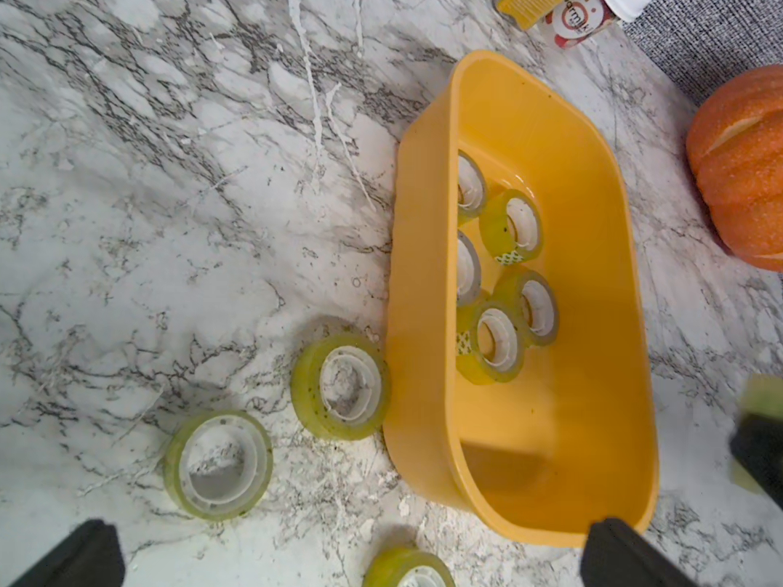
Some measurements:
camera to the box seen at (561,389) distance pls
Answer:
31.7 centimeters
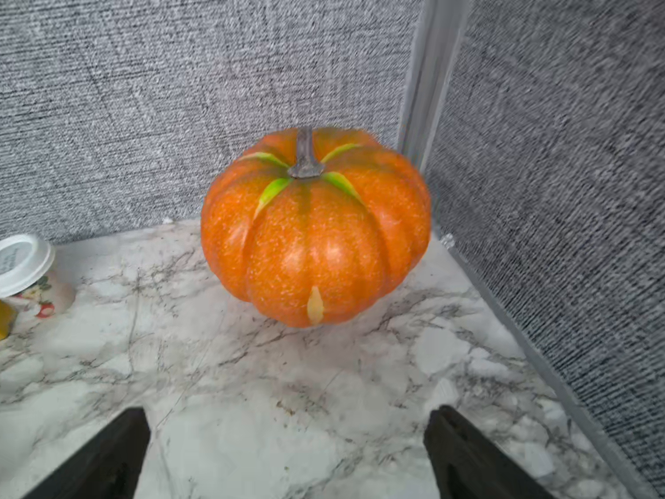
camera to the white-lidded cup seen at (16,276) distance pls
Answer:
29.5 centimeters
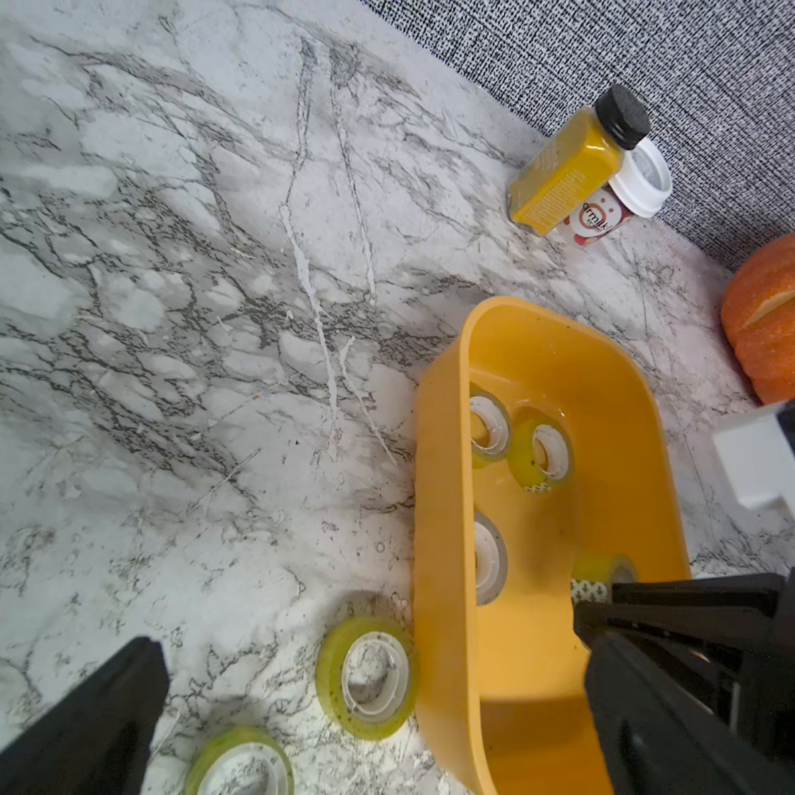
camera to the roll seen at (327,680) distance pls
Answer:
19.3 centimeters
